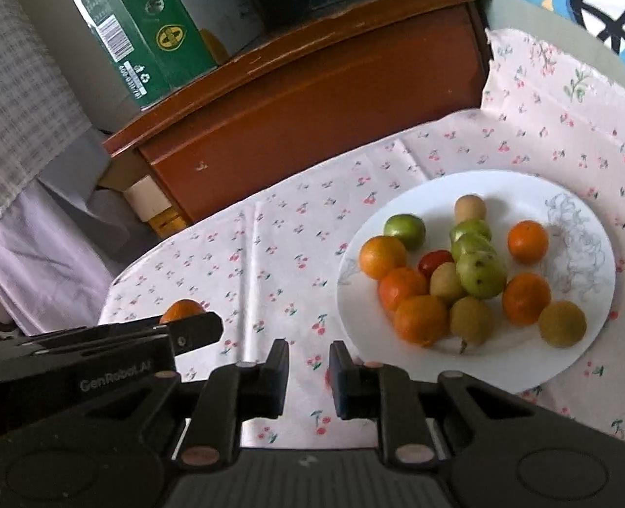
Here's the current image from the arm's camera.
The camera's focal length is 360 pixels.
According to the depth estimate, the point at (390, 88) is 14.9 inches from the camera.
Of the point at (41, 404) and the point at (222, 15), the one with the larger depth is the point at (222, 15).
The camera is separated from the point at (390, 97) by 15.2 inches.
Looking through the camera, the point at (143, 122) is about 14.6 inches away.
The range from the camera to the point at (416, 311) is 8.0 inches.
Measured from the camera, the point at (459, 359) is 7.7 inches away.
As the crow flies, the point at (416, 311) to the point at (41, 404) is 7.4 inches.
